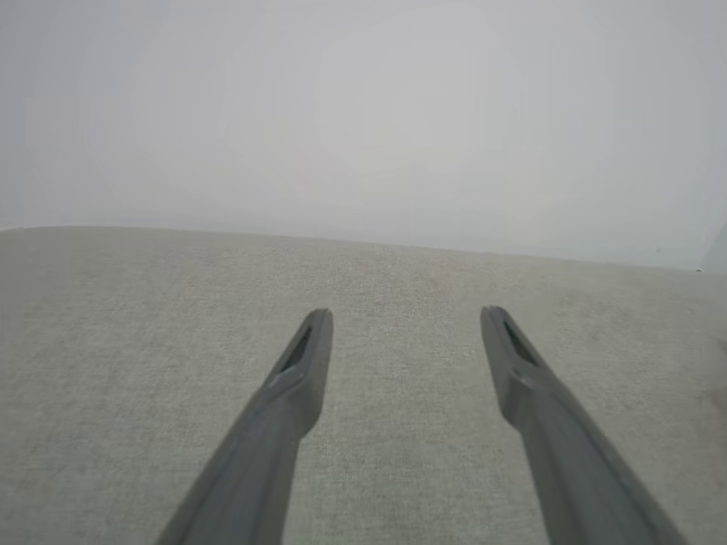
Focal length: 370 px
Query: What's the camera depth reading for the surface at (594, 349)?
Result: 22.5 cm.
Query: At what distance from the camera does the surface at (122, 188) appear?
Result: 45.4 cm.
Query: Tell me how far into the scene the surface at (611, 334) sits, measured from the camera.
Result: 23.5 cm.
Query: What is the distance between the camera and the surface at (709, 26)?
Result: 38.5 cm.
